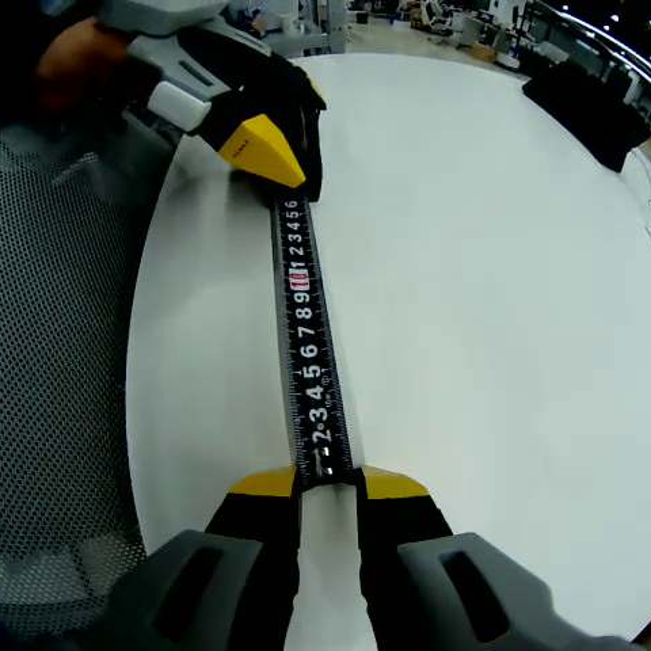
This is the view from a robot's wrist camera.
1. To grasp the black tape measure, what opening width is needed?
Roughly 2.3 cm.
